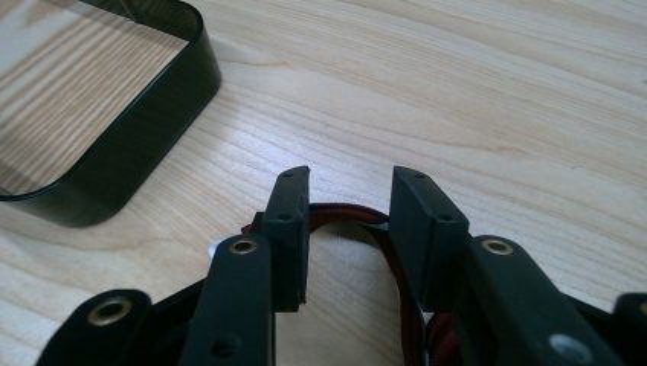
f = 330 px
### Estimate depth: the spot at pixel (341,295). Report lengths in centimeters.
~11.3 centimetres

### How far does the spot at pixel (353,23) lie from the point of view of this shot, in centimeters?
~17.3 centimetres

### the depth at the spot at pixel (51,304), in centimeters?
~11.4 centimetres

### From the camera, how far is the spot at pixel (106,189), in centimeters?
~11.8 centimetres

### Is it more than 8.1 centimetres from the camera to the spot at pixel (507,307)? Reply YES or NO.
NO

